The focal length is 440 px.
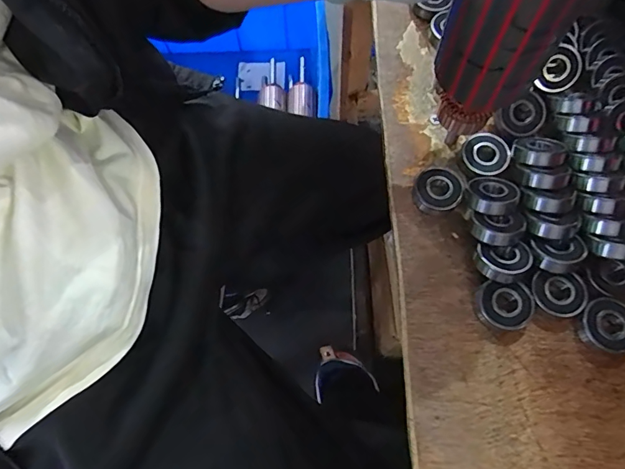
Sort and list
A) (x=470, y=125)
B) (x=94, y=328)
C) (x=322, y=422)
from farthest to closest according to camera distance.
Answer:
(x=322, y=422) > (x=94, y=328) > (x=470, y=125)

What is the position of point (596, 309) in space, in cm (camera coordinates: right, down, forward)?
(16.3, 4.3, 25.3)

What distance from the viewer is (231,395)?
1.149 ft

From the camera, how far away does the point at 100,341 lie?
299 mm

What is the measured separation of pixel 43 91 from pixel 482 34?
0.250 metres

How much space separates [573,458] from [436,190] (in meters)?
0.166

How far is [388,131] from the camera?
306 millimetres

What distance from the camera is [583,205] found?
262mm

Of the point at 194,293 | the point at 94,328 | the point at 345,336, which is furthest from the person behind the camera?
the point at 345,336

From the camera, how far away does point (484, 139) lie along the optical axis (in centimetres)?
29.3

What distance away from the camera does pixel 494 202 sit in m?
0.264

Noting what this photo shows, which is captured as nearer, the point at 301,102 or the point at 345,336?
the point at 301,102

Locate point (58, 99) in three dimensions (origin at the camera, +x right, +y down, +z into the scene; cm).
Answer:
(-16.1, -8.5, 27.5)

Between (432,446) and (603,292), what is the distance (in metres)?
0.132

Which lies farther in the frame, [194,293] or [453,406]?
[194,293]

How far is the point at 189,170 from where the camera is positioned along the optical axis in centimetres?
38.7

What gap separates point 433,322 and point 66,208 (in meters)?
0.247

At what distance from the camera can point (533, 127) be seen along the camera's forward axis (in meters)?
0.296

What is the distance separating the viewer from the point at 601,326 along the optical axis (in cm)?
25.2

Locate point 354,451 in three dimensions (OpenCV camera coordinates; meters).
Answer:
(0.036, 0.186, 0.373)

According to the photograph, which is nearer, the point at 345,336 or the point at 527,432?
the point at 527,432

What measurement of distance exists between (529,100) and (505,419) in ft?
0.674

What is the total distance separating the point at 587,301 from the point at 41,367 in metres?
0.333
